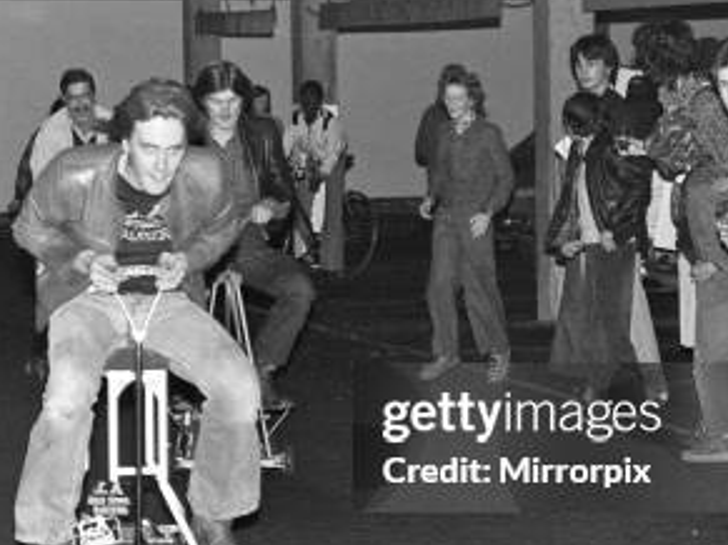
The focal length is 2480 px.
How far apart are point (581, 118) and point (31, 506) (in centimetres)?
509

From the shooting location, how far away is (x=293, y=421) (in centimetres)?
1202

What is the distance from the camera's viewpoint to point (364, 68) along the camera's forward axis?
1295 inches

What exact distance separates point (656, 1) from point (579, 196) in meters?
3.69

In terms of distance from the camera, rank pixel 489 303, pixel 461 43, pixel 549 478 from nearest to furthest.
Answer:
pixel 549 478 < pixel 489 303 < pixel 461 43

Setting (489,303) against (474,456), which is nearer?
(474,456)

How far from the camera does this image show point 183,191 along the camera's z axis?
753 cm

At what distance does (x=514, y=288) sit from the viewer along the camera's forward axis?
66.8 feet

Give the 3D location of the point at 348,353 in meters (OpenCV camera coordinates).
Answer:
(-0.09, 0.49, 15.08)

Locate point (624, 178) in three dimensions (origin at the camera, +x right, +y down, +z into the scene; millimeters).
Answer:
(1175, -425, 11332)

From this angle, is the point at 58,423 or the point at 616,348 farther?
the point at 616,348

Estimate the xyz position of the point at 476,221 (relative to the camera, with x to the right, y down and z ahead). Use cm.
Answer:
(60, -27, 1323)

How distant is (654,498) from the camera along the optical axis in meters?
9.71

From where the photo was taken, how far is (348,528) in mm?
9117

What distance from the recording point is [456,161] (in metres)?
13.3

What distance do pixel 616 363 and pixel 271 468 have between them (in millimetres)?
2129

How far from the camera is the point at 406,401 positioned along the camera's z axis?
13.3 meters

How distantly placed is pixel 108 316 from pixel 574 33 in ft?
34.4

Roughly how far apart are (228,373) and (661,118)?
12.4ft

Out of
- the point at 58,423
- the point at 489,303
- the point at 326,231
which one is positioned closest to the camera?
the point at 58,423

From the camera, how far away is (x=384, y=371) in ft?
47.2

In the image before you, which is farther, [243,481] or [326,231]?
[326,231]

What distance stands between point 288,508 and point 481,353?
17.1 ft
